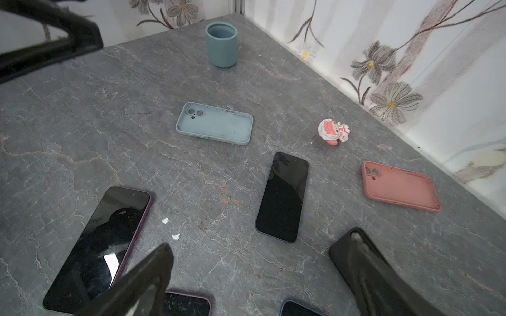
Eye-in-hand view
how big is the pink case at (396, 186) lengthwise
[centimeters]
16.0

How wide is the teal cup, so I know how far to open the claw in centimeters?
7.4

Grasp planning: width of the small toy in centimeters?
4.4

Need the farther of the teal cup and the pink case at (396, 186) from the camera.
teal cup

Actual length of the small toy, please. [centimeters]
6.6

